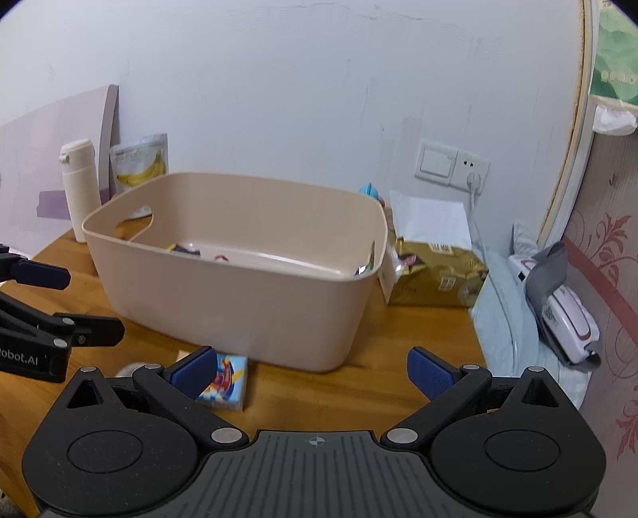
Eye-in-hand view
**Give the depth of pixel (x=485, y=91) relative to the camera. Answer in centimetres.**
47.2 centimetres.

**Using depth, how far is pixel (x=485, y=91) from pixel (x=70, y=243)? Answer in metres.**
0.886 metres.

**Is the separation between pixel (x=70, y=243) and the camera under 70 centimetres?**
Yes.

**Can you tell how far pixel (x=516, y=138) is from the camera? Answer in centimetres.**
51.3 centimetres.

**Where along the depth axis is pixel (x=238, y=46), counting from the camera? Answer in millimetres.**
487 millimetres.

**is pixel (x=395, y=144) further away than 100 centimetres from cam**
No.

